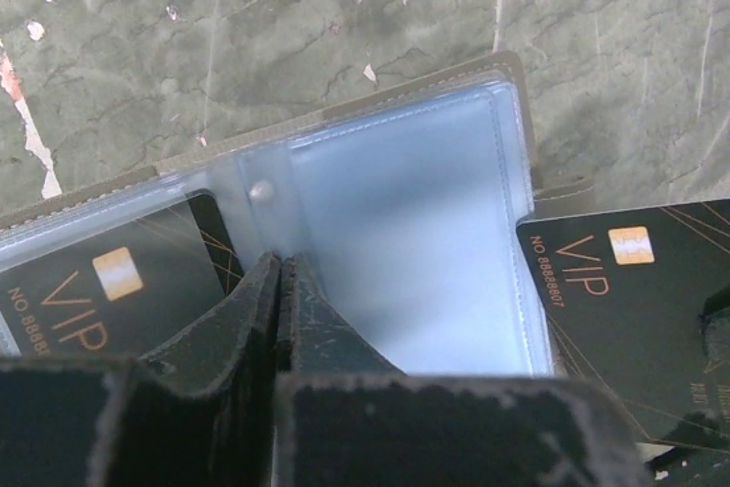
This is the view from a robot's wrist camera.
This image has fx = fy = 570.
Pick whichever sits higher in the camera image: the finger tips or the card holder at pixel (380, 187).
The card holder at pixel (380, 187) is higher in the camera image.
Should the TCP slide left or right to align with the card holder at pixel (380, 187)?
Hmm, right.
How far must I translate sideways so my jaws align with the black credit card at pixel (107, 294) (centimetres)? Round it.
Maybe 4 centimetres to the left.
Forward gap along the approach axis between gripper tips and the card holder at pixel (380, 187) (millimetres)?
About 16 millimetres.
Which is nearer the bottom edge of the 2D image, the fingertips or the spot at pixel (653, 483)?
The spot at pixel (653, 483) is closer to the bottom edge than the fingertips.
